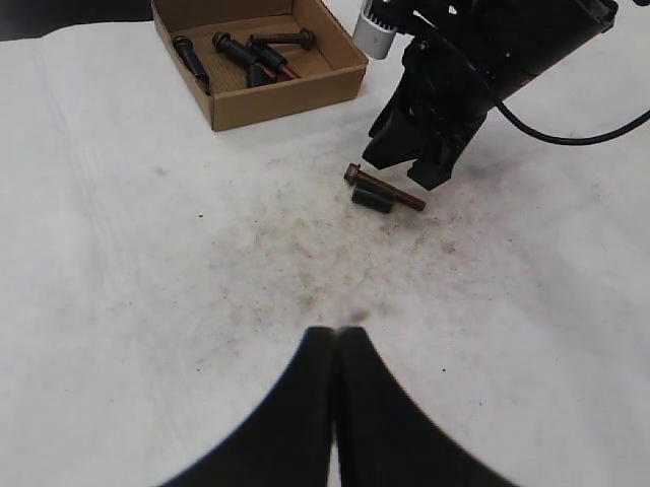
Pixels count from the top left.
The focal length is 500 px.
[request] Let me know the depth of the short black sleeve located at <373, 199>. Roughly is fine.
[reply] ~41 centimeters
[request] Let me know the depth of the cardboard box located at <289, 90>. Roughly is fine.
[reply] ~44 centimeters
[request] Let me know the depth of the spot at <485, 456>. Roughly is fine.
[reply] ~32 centimeters
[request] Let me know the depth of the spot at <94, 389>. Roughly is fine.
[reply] ~30 centimeters
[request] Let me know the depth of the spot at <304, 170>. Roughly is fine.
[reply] ~43 centimeters
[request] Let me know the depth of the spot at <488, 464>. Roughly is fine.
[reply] ~32 centimeters
